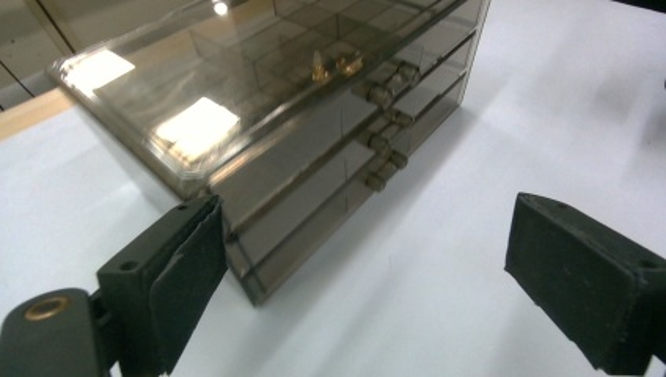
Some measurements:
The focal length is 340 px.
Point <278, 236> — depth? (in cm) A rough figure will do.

17 centimeters.

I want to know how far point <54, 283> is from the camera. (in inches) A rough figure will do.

8 inches.

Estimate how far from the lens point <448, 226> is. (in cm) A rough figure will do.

22 centimeters.

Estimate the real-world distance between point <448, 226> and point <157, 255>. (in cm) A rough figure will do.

19 centimeters.

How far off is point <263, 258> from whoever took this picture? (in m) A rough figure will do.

0.17 meters.

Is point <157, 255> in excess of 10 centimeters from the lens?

Nope.

